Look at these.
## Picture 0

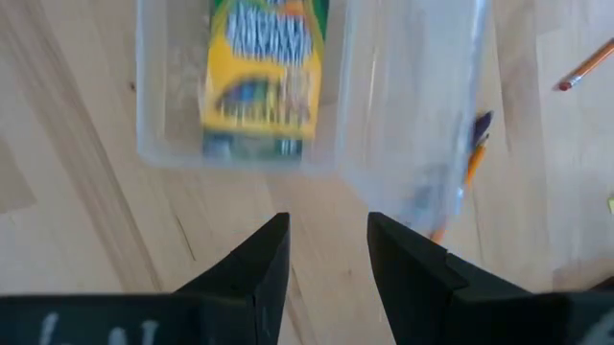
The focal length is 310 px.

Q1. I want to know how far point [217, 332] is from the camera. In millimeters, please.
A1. 38 millimetres

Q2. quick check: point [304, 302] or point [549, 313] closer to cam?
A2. Point [549, 313]

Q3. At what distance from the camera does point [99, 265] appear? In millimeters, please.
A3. 212 millimetres

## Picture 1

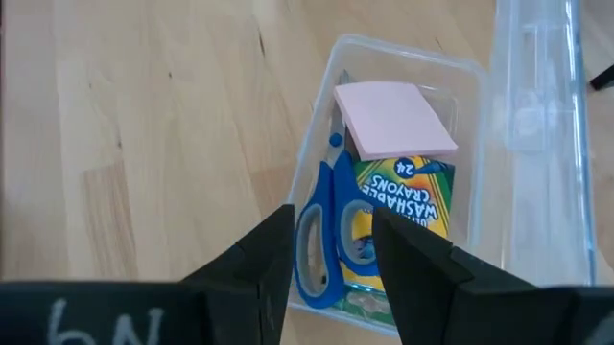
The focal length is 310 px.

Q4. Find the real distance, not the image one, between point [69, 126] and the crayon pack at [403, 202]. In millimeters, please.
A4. 276 millimetres

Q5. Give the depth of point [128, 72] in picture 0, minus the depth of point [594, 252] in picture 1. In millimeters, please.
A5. -36 millimetres

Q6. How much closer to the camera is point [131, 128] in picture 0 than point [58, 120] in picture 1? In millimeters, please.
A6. 59 millimetres

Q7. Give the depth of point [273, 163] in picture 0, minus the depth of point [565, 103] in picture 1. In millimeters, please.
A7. -41 millimetres

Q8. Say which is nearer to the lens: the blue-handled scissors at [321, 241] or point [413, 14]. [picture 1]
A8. The blue-handled scissors at [321, 241]

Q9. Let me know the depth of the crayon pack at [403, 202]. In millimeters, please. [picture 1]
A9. 209 millimetres

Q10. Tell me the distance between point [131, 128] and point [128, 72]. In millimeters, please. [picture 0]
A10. 36 millimetres

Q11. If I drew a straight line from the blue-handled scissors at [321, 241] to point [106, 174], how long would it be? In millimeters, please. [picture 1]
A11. 180 millimetres

